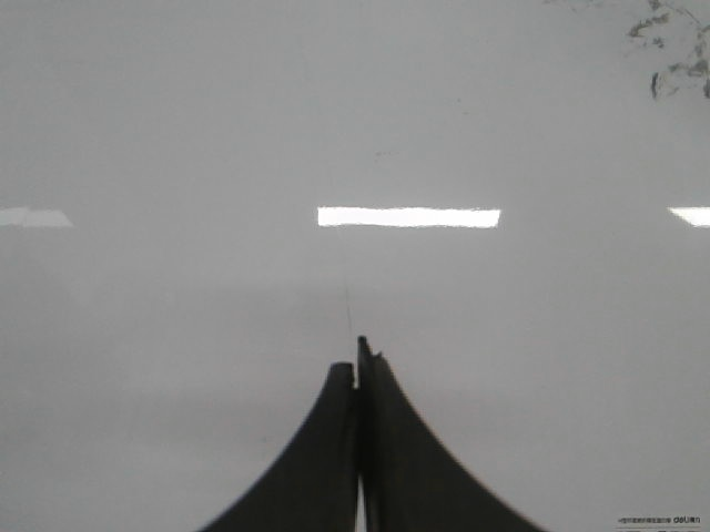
Give me the range from the camera to the board located at 168,111.
32 cm
Give me the depth of the spot at 548,325.
31 cm
i need the depth for the spot at 499,73
32 cm
For this image, determine the depth of the spot at 619,258.
31 cm
Need depth of the spot at 82,241 from the camera.
32 cm
How far off is the spot at 680,283 from whoever took this picture?
31 cm
Please report the distance between the lens and the spot at 667,442.
31 cm
